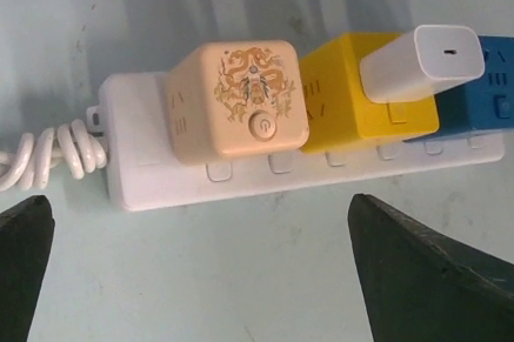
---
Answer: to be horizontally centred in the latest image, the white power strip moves right.
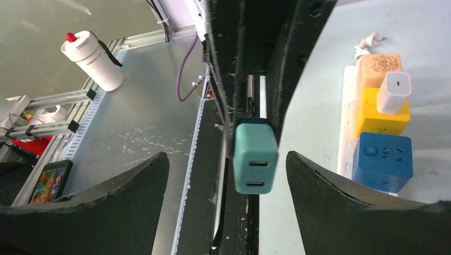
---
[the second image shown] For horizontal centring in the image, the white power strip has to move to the left.
